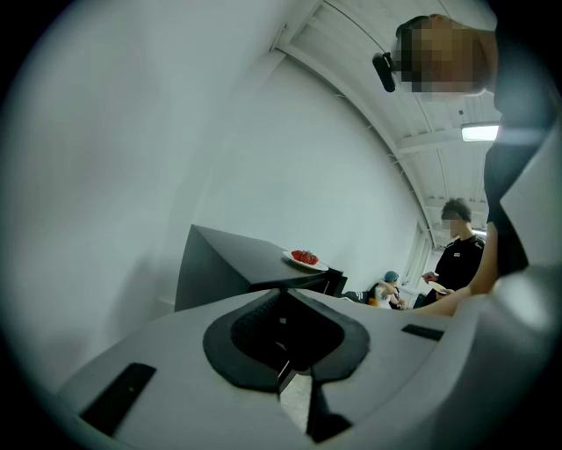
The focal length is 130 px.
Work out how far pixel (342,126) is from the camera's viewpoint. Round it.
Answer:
120 centimeters
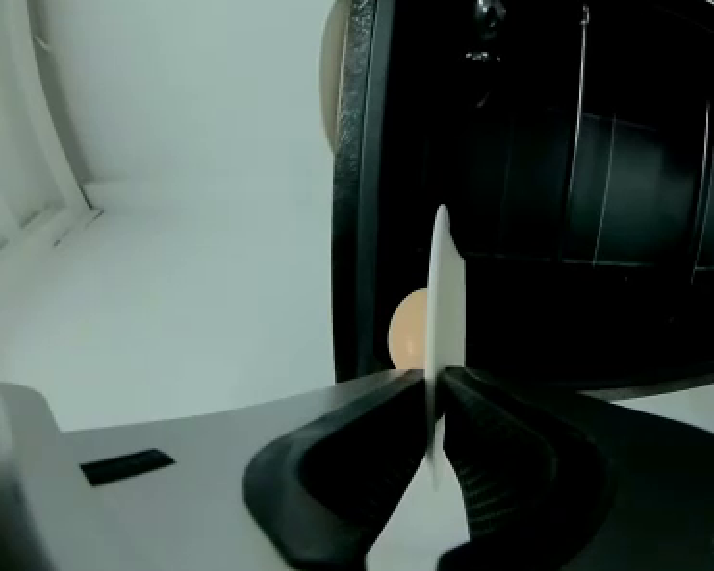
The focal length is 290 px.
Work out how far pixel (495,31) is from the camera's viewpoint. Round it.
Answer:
16 centimeters
